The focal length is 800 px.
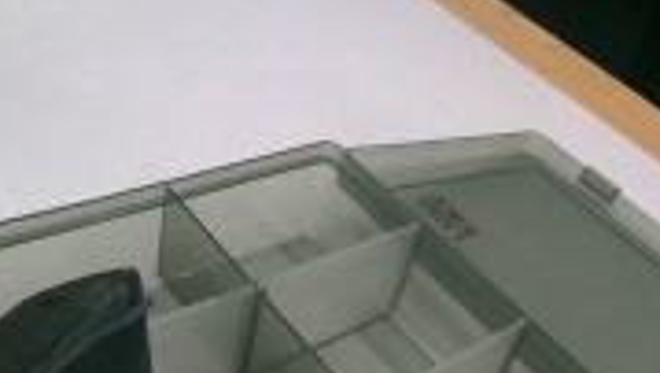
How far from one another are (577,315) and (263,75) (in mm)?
190

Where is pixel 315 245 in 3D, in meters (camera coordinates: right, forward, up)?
(-0.004, 0.302, -0.022)

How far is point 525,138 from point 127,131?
0.580ft

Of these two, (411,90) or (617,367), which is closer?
(617,367)

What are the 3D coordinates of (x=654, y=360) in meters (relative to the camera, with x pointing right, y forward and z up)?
(0.125, 0.290, -0.066)

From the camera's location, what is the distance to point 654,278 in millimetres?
330

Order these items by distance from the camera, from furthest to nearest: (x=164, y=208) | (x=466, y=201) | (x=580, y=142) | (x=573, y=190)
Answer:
1. (x=580, y=142)
2. (x=573, y=190)
3. (x=466, y=201)
4. (x=164, y=208)

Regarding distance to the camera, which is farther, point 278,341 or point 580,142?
point 580,142

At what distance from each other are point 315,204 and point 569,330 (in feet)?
0.352

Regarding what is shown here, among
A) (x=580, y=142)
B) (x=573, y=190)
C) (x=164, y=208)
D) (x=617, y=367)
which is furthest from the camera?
(x=580, y=142)

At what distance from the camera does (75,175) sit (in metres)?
0.312

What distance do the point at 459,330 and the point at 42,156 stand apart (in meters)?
0.168

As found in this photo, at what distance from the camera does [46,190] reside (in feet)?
0.994

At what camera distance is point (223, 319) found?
22.2cm

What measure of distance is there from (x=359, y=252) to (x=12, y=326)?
174 millimetres

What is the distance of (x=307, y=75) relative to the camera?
16.04 inches

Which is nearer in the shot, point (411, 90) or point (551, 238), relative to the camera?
point (551, 238)

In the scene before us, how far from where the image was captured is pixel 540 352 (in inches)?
9.21

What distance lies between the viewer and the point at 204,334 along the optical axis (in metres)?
0.222

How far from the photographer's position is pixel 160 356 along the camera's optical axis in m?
0.217

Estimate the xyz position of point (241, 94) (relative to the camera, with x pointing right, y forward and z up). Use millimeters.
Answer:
(-39, 382, 42)

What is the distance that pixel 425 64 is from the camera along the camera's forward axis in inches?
17.58

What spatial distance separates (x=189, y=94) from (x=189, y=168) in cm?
5.4
